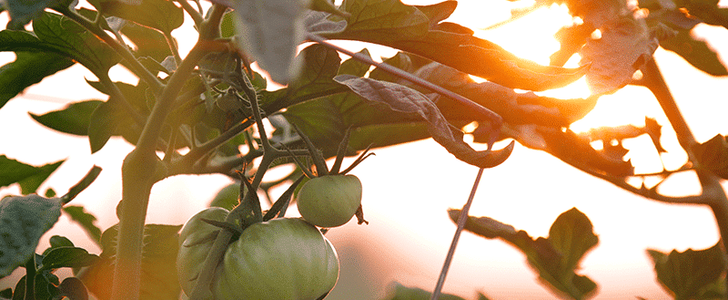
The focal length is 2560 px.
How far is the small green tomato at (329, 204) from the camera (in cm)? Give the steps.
Edges: (296, 201), (361, 201)
Actual size ~ 3.6 cm
Apparent size = 361 - 296 = 65 px
Distance from the camera = focal length * actual size / apparent size = 2560 * 3.6 / 65 = 141.8 cm
